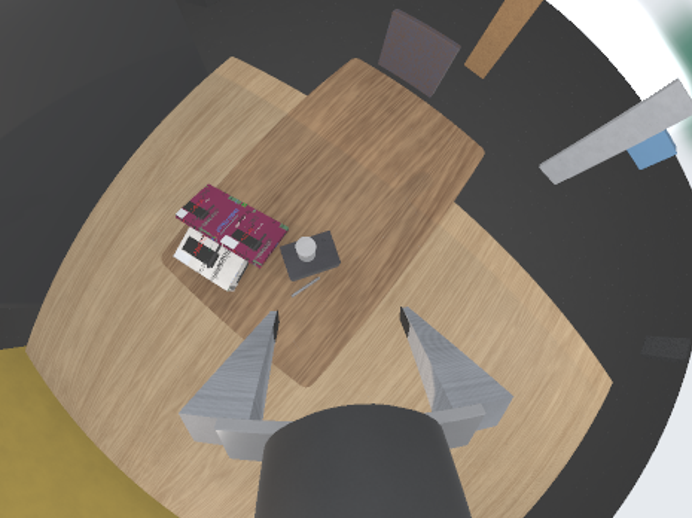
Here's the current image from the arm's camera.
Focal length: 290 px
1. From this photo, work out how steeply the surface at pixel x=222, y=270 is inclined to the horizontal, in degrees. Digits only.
0
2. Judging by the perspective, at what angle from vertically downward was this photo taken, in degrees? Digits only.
9
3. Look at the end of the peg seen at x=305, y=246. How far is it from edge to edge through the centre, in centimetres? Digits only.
2
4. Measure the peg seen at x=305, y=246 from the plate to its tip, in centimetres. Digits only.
5
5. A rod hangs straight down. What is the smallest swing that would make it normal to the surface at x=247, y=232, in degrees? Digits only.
29
